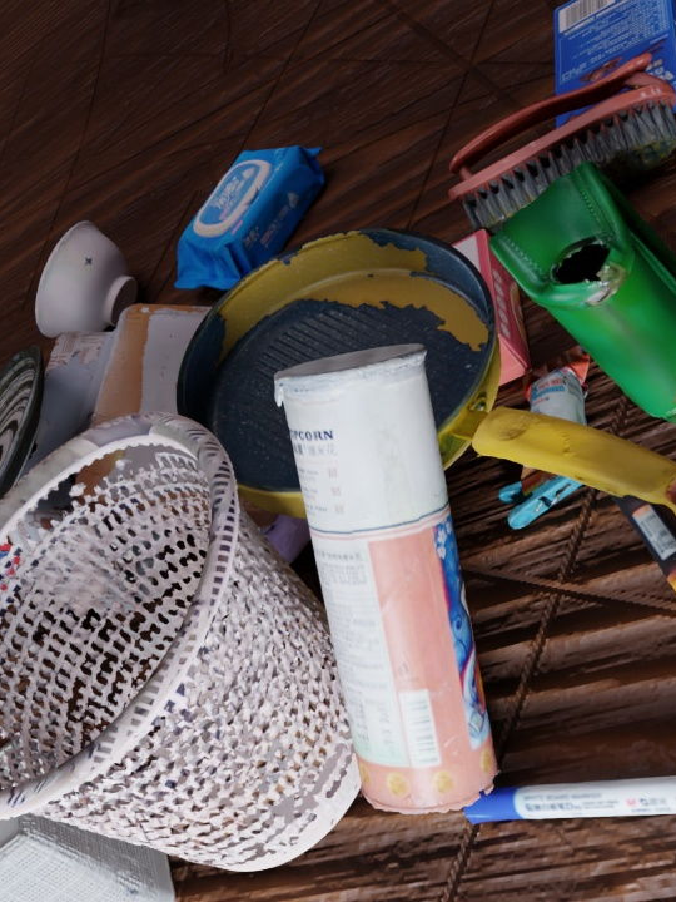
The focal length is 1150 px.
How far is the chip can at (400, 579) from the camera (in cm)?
55.1
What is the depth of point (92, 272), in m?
1.073
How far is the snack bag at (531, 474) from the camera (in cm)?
64.9
